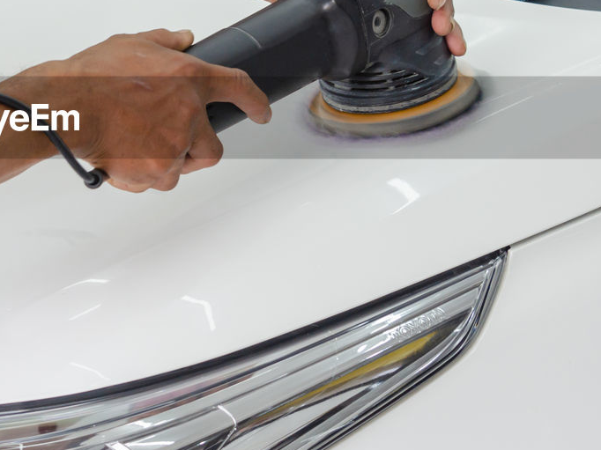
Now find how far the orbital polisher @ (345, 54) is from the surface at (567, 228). 8 inches
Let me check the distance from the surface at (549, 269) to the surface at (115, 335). 12 inches
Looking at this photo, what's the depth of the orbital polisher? 47 inches
